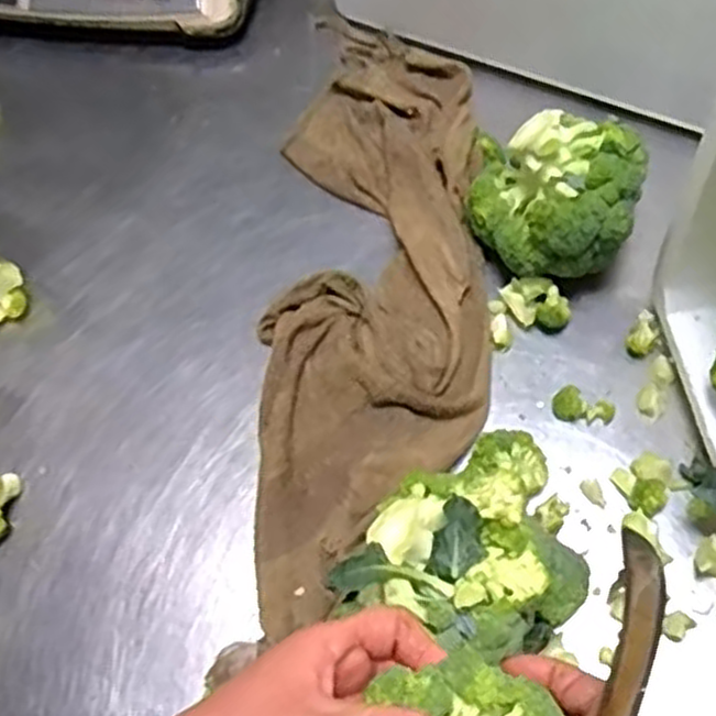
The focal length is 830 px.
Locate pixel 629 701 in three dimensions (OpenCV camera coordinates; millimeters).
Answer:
(95, 120, 273)

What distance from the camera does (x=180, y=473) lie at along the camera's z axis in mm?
583

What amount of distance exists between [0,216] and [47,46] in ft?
0.559

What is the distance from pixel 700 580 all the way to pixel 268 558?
0.881ft

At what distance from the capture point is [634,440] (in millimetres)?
547

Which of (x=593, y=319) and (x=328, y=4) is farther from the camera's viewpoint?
(x=328, y=4)

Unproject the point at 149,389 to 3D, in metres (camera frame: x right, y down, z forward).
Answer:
(-0.138, 0.024, 0.613)

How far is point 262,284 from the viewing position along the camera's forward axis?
0.646 metres

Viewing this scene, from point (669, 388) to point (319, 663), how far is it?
34.2 cm

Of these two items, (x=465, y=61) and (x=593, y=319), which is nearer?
(x=593, y=319)

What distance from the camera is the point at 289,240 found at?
661 millimetres

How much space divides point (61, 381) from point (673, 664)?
0.452 meters

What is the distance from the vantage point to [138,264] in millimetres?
659

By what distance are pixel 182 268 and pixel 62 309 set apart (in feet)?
0.287

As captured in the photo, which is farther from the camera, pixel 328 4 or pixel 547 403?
pixel 328 4

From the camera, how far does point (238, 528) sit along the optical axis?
0.559 metres

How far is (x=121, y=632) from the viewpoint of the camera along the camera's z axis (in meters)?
0.534

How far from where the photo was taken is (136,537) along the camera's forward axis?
565 mm

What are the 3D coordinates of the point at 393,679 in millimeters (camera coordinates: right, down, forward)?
(15, 122, 311)

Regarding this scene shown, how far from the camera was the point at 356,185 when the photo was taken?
2.188 ft

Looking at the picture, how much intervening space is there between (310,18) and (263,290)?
28.0 centimetres
